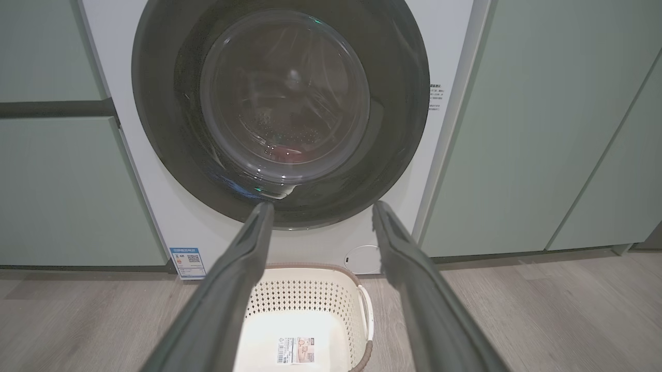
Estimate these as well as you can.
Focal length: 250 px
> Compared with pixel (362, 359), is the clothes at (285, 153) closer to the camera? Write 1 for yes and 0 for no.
0
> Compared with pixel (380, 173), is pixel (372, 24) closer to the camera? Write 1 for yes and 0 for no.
1
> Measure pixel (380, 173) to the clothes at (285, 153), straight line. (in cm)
About 19.6 centimeters.
